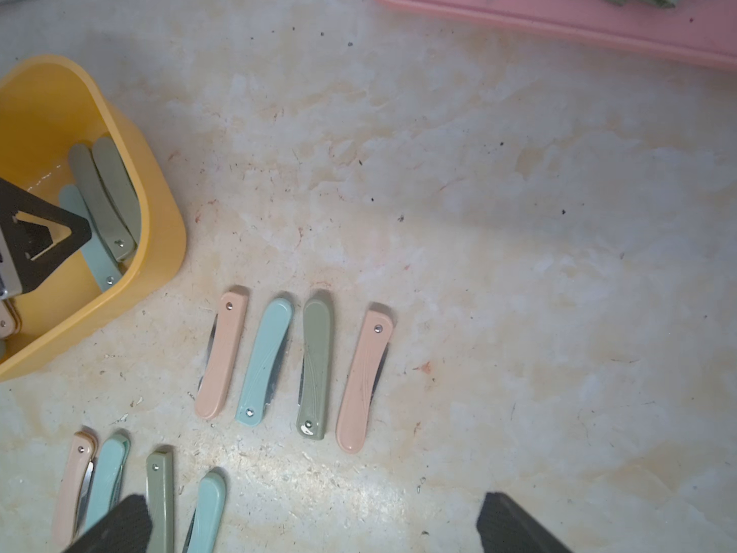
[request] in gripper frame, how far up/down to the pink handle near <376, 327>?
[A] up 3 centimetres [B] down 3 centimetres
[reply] [B]
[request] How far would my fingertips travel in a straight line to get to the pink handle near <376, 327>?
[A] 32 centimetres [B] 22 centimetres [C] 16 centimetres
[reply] [C]
